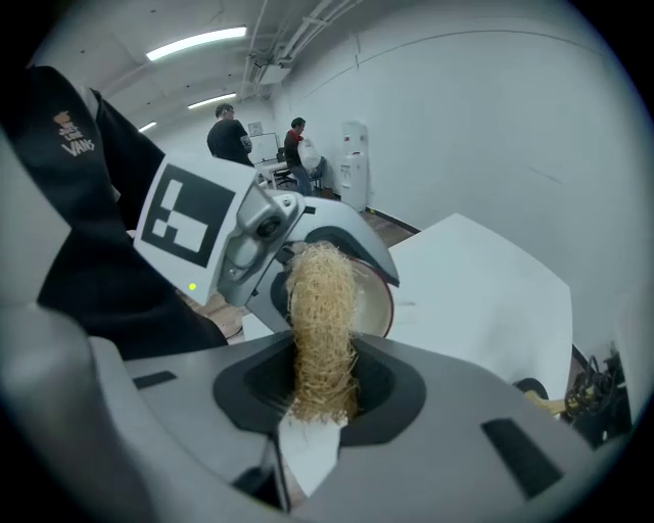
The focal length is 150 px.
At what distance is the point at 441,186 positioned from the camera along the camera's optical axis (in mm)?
1265

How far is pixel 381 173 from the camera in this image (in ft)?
6.061

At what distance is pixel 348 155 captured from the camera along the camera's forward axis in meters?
1.878

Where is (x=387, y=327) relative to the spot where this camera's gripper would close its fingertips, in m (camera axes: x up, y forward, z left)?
(-0.012, 0.026, -0.064)

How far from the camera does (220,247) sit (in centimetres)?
8.3

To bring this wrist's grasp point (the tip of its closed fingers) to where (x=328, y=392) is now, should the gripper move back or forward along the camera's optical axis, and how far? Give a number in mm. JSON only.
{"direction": "back", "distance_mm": 27}

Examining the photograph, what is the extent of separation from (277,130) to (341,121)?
3.436 m

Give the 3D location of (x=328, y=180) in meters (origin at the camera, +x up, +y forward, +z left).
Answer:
(1.625, 3.014, -0.028)

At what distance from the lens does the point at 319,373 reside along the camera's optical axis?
0.083m

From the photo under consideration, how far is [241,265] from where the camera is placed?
0.339 ft

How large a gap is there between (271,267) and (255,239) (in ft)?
0.091

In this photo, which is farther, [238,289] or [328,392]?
[238,289]

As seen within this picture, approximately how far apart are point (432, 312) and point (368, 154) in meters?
2.254

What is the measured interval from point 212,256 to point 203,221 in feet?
0.073

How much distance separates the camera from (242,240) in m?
0.101

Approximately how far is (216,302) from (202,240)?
158.6cm

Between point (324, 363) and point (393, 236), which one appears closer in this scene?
point (324, 363)

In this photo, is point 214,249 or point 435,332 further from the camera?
point 435,332

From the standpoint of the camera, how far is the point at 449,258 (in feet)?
1.256

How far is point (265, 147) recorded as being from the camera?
4273 millimetres

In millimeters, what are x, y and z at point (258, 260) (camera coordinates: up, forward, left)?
(-2, 113, 53)

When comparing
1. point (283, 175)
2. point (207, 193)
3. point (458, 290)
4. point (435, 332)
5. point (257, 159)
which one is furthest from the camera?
point (257, 159)

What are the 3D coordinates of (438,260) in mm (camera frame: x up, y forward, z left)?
(-8, 384, -318)

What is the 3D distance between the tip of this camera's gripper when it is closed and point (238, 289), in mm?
72

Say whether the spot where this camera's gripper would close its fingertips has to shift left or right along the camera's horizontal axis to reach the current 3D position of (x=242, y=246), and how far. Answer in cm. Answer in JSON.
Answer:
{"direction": "left", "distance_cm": 5.3}

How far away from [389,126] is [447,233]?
1730mm

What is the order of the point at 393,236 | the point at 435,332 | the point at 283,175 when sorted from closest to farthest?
the point at 435,332, the point at 393,236, the point at 283,175
